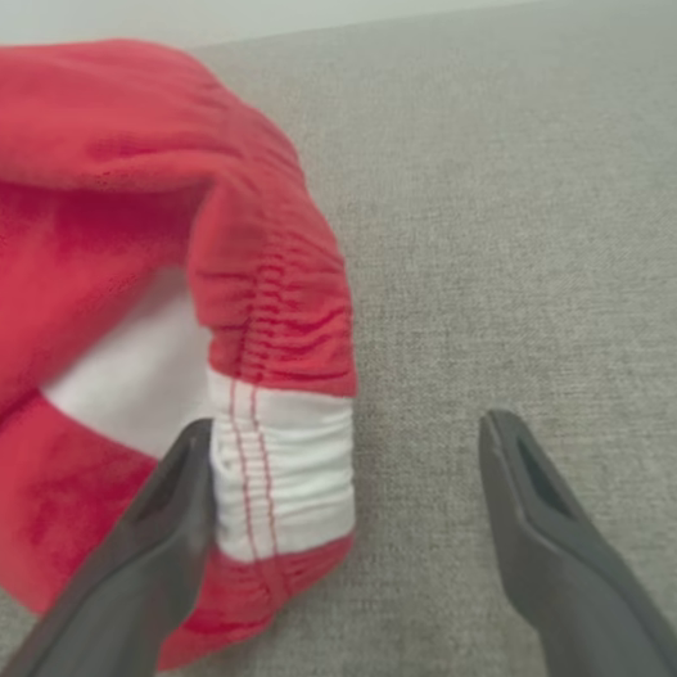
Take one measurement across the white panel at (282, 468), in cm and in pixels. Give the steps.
Physical span ~ 2.5 cm
Opposite edges: (281, 390), (285, 555)
Span in pixels = sqrt((285 - 281)**2 + (555 - 390)**2) = 165 px
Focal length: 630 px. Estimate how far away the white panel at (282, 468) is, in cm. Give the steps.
Distance = focal length * physical span / span in pixels = 630 * 2.5 / 165 = 9.5 cm
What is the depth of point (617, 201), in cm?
17.2
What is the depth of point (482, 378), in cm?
13.9
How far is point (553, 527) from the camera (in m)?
0.082
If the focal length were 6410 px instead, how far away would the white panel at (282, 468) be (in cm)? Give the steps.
Distance = focal length * physical span / span in pixels = 6410 * 2.5 / 165 = 97.1 cm
